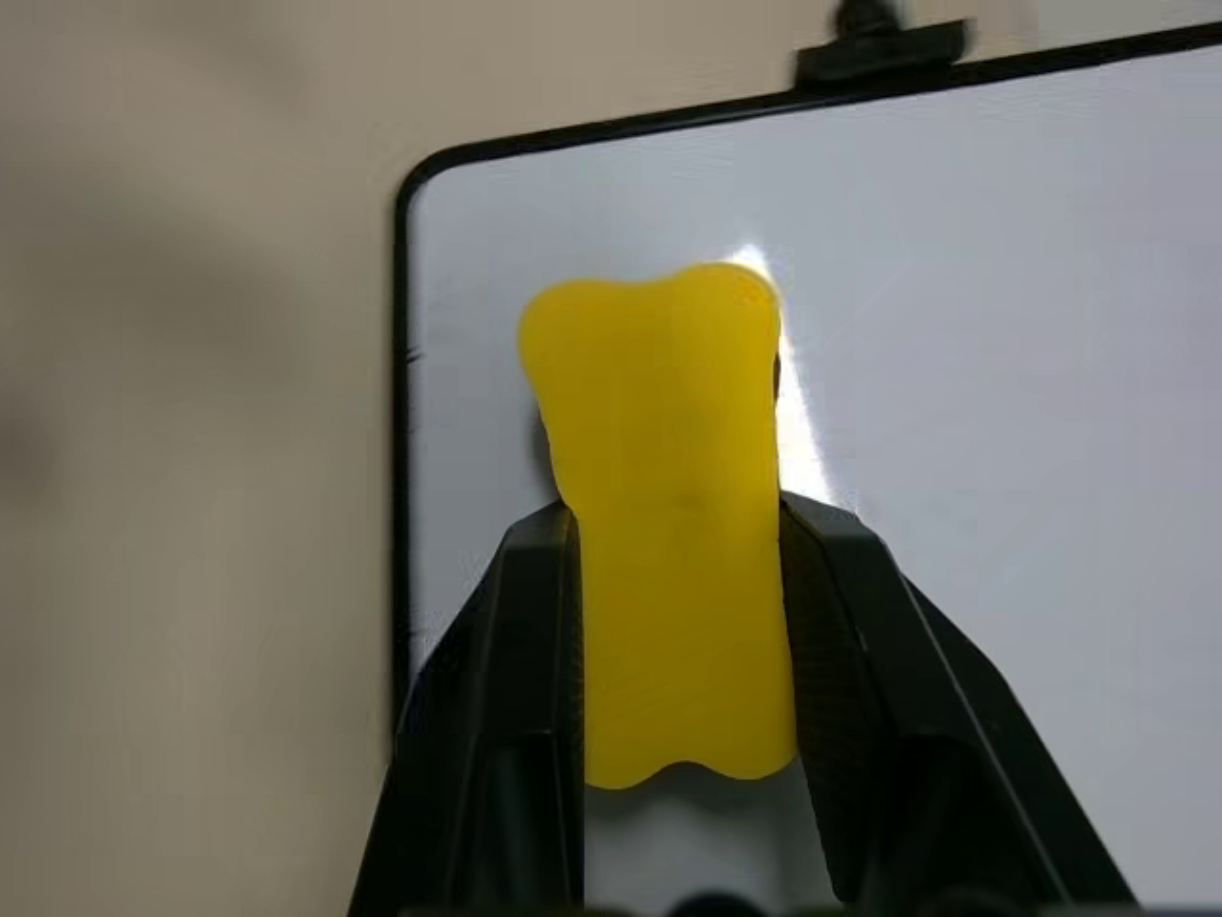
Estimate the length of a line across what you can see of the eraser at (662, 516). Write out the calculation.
Actual span: about 6.1 cm
Endpoints: (645, 282), (680, 760)
Span in the image = sqrt((680 - 645)^2 + (760 - 282)^2) = 479 px
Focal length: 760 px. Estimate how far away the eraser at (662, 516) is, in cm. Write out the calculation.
Distance = focal length * actual span / span in the image = 760 * 6.1 / 479 = 9.7 cm
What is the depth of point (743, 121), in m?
0.144
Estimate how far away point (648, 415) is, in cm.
9.7
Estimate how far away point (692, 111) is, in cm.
14.4
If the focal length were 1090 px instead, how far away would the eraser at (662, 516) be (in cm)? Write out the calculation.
Distance = focal length * actual span / span in the image = 1090 * 6.1 / 479 = 13.9 cm
